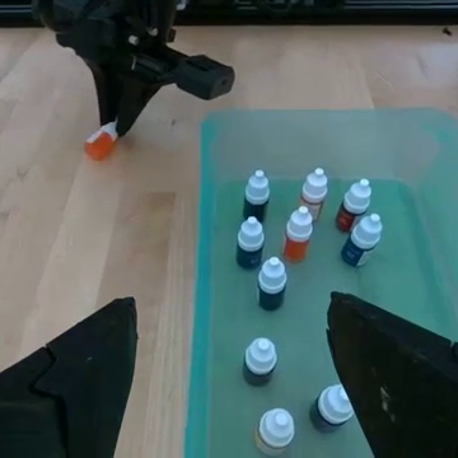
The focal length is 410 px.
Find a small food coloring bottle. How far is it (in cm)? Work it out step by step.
Position in the image: (358, 196)
Opposite edges: (341, 231), (367, 179)
Span in the image = √((367 − 341)² + (231 − 179)²) = 58 px
Physical span ≈ 4.5 cm
Distance = focal length × physical span / span in the image = 410 × 4.5 / 58 = 31.8 cm
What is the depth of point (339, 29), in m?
0.501
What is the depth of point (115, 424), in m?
0.086
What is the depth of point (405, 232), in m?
0.321
